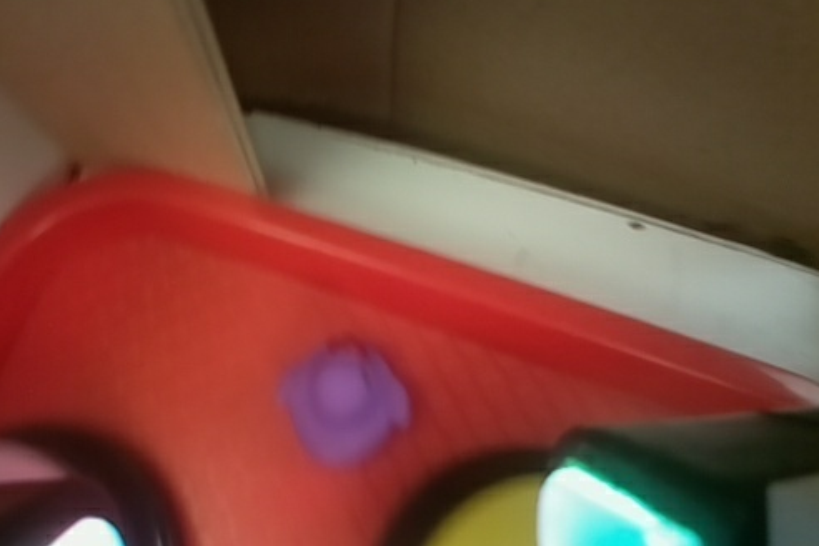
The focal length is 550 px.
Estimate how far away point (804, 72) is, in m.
0.131
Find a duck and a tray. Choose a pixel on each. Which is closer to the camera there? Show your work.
Duck: at (345, 400), depth ≈ 13.8 cm
Tray: at (167, 342), depth ≈ 16.7 cm
Compare the depths: 13.8 < 16.7
Answer: duck
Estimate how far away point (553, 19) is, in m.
0.148
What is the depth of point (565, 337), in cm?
14.9
